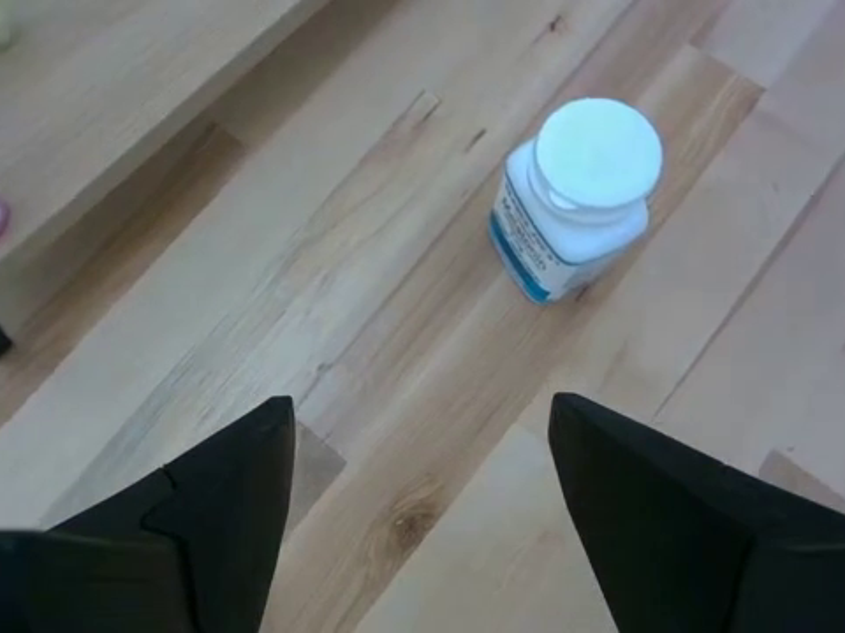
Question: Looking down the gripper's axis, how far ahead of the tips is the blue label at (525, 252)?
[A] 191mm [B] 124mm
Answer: [B]

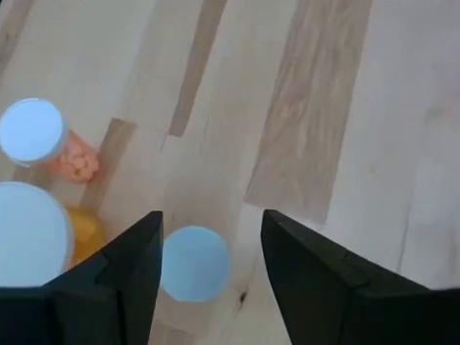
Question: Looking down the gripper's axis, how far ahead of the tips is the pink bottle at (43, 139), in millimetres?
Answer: 24mm

